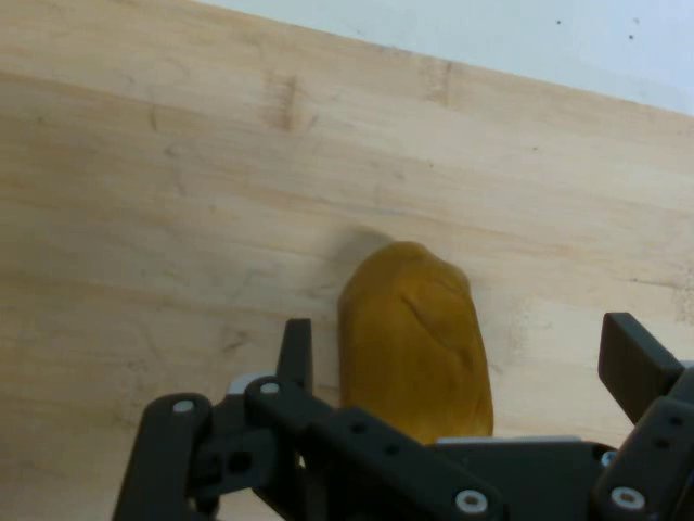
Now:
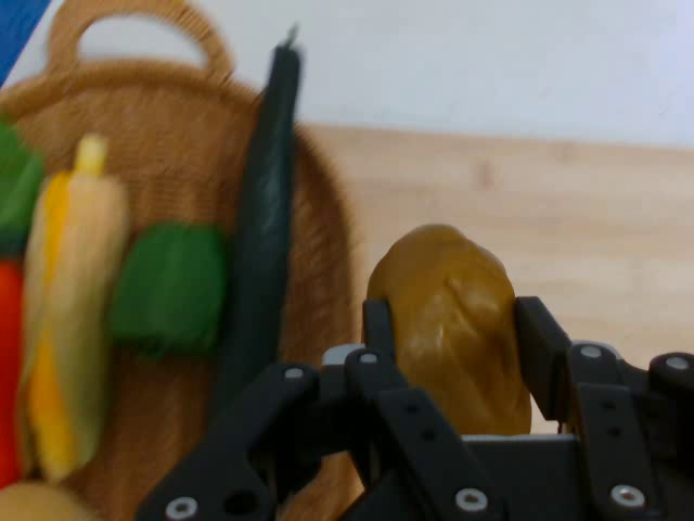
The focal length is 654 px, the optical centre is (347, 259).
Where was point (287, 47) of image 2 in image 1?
out of view
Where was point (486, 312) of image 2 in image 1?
moved
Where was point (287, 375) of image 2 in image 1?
on the gripper
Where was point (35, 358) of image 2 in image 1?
out of view
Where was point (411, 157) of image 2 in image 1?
[152, 50]
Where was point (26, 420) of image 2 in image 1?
out of view
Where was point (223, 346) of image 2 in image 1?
out of view
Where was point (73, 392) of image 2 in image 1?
out of view
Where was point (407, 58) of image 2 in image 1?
out of view
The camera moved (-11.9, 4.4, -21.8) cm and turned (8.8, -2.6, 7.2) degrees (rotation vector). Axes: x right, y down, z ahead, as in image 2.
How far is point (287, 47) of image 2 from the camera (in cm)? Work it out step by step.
In image 1: out of view, so can't triangulate
Estimated depth ≈ 39.2 cm
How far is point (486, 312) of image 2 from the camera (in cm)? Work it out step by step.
In image 1: it moved, so can't triangulate
Estimated depth ≈ 18.8 cm
